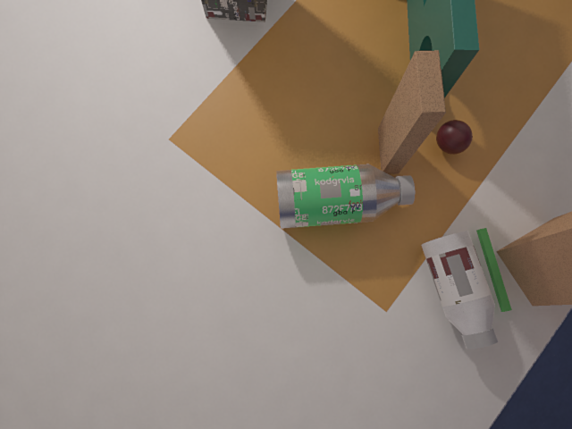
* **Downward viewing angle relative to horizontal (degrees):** 77
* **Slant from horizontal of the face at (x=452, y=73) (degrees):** 90
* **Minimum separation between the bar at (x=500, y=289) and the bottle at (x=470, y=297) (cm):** 2.0
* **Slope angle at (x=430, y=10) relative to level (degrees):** 90
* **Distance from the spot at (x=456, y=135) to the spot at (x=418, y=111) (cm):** 13.5
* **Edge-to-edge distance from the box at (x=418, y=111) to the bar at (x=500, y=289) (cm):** 10.2
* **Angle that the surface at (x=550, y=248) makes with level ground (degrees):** 90
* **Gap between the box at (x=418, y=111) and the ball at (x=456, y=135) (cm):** 4.0
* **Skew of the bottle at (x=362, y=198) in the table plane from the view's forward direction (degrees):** 87
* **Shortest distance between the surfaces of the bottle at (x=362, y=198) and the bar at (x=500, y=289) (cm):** 8.1
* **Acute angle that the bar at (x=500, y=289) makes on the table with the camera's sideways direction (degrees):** 78
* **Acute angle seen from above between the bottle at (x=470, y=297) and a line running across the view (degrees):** 75
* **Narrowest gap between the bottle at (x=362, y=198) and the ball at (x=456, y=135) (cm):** 5.5
